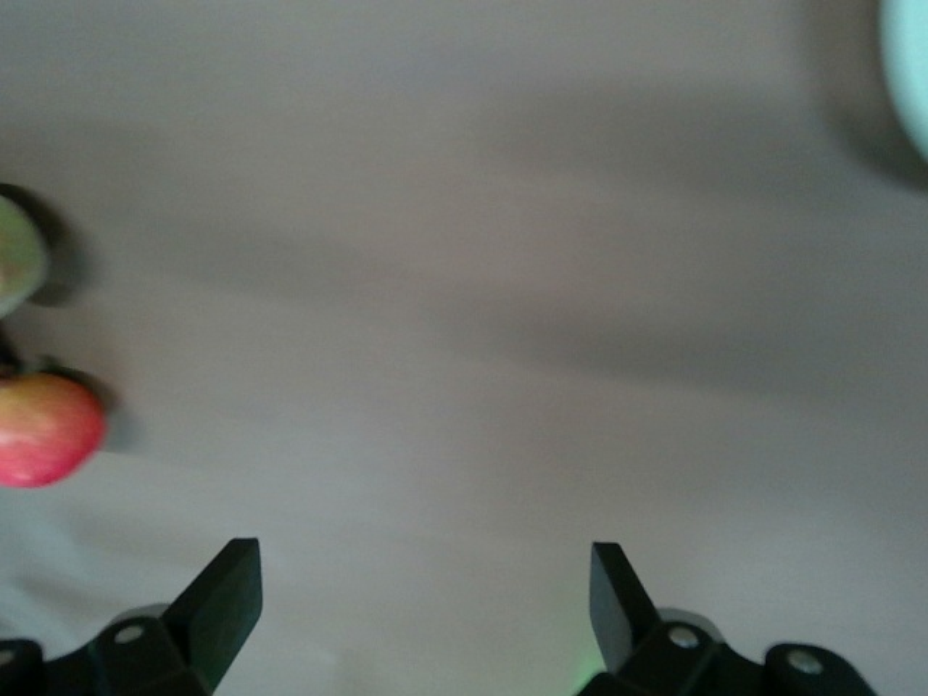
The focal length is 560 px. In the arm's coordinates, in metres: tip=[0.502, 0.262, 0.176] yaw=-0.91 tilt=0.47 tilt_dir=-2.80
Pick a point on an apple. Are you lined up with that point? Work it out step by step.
Apple: at (52, 419)
Spot straight below the gripper: (492, 290)
Gap right in the image ≈ -0.289 m
Gap up in the image ≈ -0.095 m
Image right, in the arm's axes = (cos(yaw), sin(yaw)) = (cos(-0.91), sin(-0.91)) = (0.614, -0.790)
Image up, in the arm's axes = (-sin(yaw), cos(yaw)) = (0.790, 0.614)
Move = gap right × image right + gap up × image up = -0.289 × (0.614, -0.790) + (-0.095) × (0.790, 0.614) = (-0.252, 0.170) m
Target = tip + move = (0.502, 0.262) + (-0.252, 0.170) = (0.250, 0.432) m
Distance to move = √((-0.252)² + 0.170²) = 0.304 m
Lined up (within 0.02 m)? 0.304 ≥ 0.02, so no
